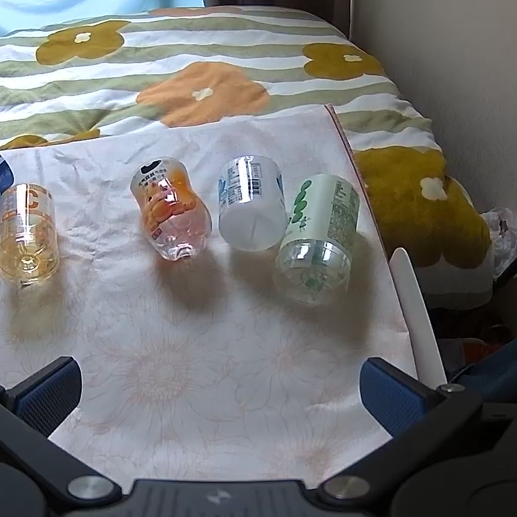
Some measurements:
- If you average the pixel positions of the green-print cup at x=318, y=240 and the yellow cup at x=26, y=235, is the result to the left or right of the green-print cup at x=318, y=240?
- left
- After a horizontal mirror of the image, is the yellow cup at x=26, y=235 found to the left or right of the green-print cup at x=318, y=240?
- right
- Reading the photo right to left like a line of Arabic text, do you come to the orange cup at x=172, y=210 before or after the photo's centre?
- after
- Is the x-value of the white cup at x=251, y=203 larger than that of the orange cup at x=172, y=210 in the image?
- yes
